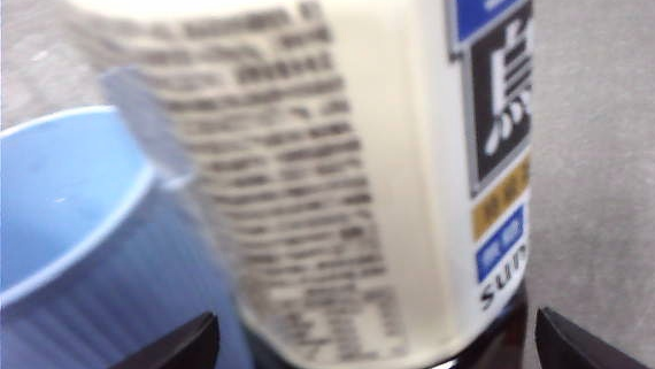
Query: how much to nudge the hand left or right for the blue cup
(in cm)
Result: 6.3 left
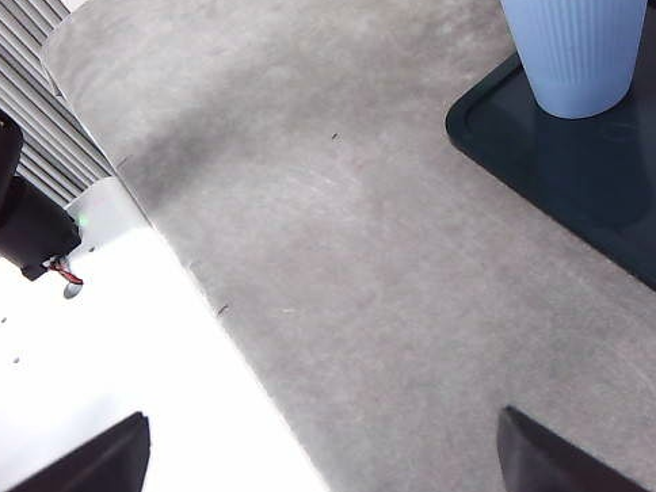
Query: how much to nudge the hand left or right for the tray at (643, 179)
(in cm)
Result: 17.5 right
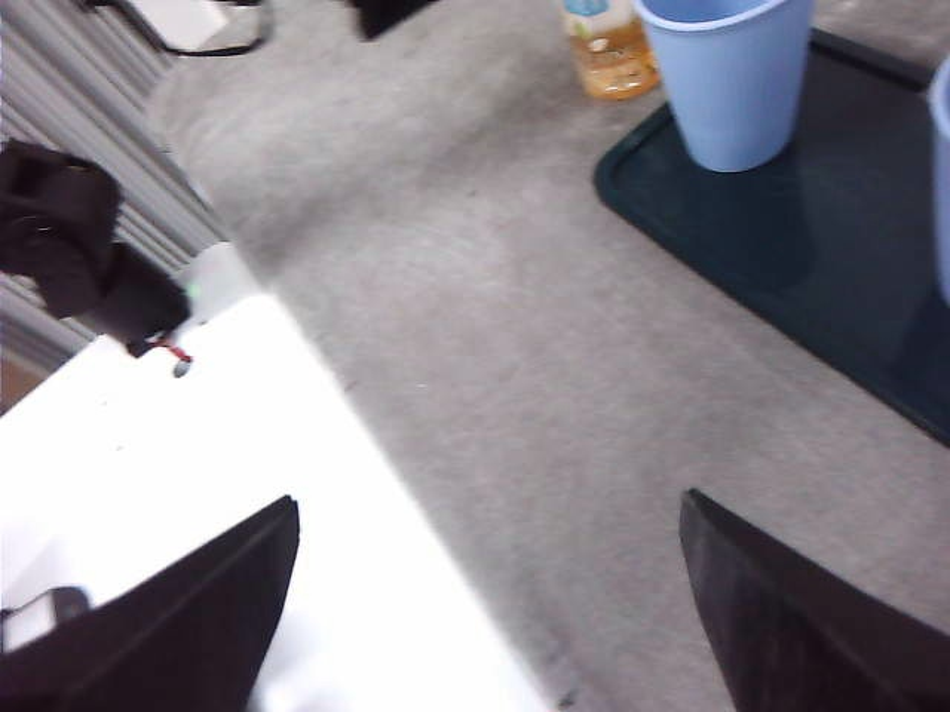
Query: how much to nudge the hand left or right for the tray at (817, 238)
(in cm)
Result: 16.5 right
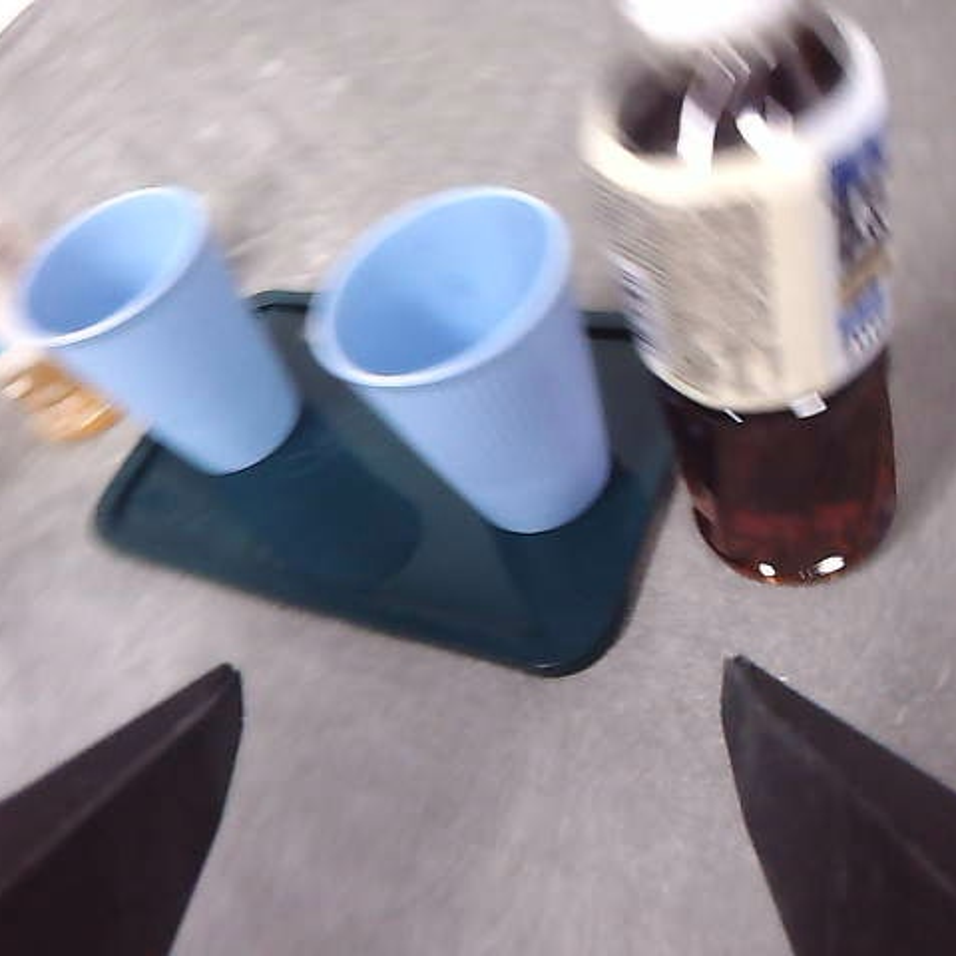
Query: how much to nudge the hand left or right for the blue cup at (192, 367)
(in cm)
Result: 11.6 left
